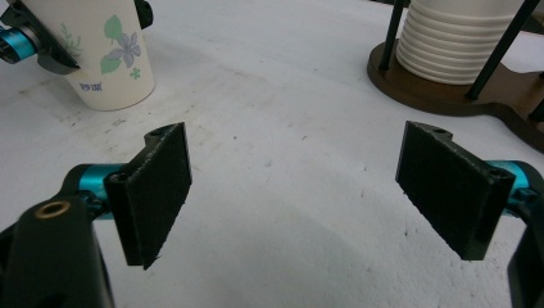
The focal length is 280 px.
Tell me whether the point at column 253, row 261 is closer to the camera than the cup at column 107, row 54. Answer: yes
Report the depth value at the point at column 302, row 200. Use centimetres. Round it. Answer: The point at column 302, row 200 sits about 15 cm away.
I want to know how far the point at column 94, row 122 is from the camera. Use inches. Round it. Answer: That's 8 in.
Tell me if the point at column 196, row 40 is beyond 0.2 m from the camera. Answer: yes
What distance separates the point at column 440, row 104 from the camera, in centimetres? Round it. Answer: Depth: 19 cm.
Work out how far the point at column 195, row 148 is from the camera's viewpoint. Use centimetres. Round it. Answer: 17 cm from the camera.
